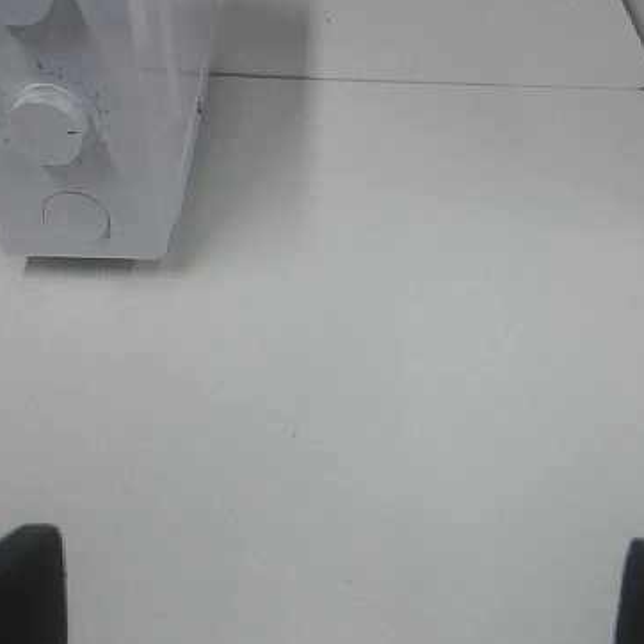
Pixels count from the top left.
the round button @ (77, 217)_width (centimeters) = 3.5
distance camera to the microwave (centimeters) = 43.9
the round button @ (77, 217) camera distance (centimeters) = 49.4
